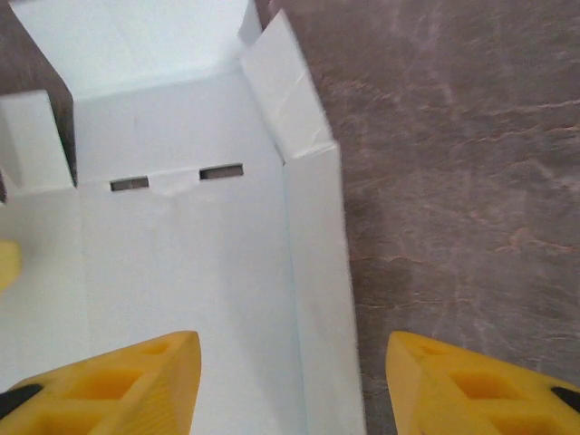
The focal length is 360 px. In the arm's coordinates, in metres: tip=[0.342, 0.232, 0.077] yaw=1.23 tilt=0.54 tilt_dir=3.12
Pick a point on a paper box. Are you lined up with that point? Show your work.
Paper box: pixel (200, 222)
Going straight down, the gripper lands at: (319, 305)
Offset right in the image ≈ -0.053 m
Offset up in the image ≈ 0.034 m
Image right, in the arm's axes = (cos(yaw), sin(yaw)) = (cos(1.23), sin(1.23)) = (0.334, 0.942)
Image up, in the arm's axes = (-sin(yaw), cos(yaw)) = (-0.942, 0.334)
Move = offset right × image right + offset up × image up = -0.053 × (0.334, 0.942) + 0.034 × (-0.942, 0.334) = (-0.050, -0.039) m
New position = tip + move = (0.342, 0.232) + (-0.050, -0.039) = (0.292, 0.193) m
Distance to move = √((-0.050)² + (-0.039)²) = 0.063 m
Lined up (within 0.02 m)? 0.063 ≥ 0.02, so no
